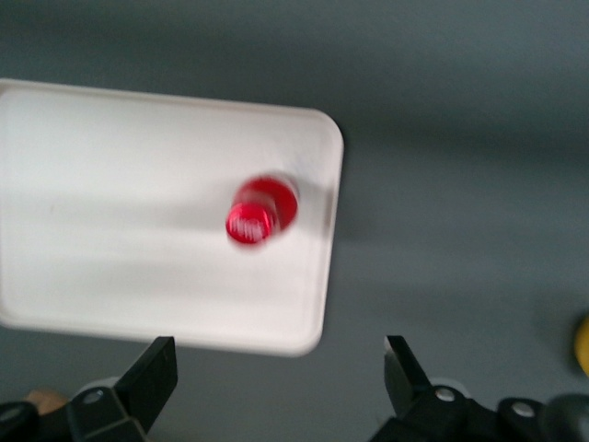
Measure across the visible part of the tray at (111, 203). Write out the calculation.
Real size ≈ 27.7 cm
Opposite edges: (149, 340), (173, 97)
Size in the image = √((173 − 149)² + (340 − 97)²) = 244 px
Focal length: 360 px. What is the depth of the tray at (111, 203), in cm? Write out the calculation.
Depth = focal length × real size ÷ size in the image = 360 × 27.7 ÷ 244 = 40.9 cm
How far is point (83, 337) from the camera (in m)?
0.413
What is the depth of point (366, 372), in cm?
42.1
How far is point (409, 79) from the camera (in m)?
0.365
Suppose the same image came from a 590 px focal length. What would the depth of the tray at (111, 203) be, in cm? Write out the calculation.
Depth = focal length × real size ÷ size in the image = 590 × 27.7 ÷ 244 = 67.0 cm
